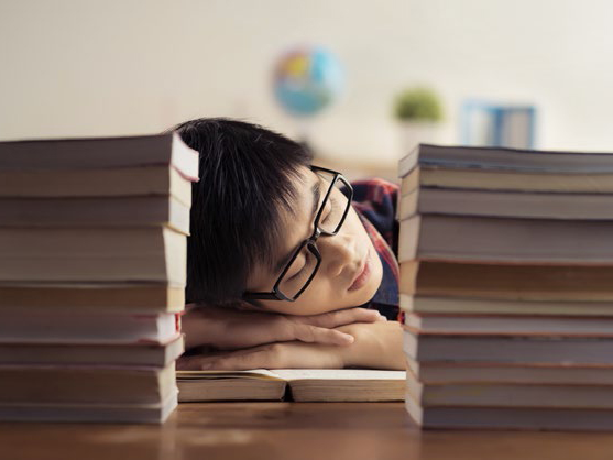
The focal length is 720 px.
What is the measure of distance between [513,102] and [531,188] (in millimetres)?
3450

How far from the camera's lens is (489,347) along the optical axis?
1.81 feet

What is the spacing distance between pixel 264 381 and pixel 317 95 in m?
2.92

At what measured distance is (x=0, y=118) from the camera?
11.5 feet

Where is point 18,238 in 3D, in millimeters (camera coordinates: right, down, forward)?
(-215, 6, 535)

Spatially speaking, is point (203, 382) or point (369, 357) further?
point (369, 357)

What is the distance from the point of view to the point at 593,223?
0.55 m

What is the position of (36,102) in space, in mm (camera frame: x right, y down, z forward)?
(-1322, -623, 3516)

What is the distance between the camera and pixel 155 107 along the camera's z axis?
3.57 meters

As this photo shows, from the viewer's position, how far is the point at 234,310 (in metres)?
1.04

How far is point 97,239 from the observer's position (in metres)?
0.53

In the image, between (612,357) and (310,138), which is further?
(310,138)

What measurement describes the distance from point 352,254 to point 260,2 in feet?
9.50

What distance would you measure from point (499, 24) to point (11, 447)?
3.70 metres

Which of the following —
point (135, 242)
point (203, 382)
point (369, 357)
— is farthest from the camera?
point (369, 357)

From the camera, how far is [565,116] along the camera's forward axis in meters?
3.86

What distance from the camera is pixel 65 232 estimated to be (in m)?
0.53

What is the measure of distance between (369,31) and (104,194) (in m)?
3.36

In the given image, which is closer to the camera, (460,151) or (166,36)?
(460,151)

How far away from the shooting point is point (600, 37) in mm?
3841

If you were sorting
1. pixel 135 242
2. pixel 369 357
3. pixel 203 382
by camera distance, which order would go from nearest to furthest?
1. pixel 135 242
2. pixel 203 382
3. pixel 369 357

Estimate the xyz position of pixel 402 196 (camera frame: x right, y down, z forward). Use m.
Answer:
(0.08, -0.03, 0.61)

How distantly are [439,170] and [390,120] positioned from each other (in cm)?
326
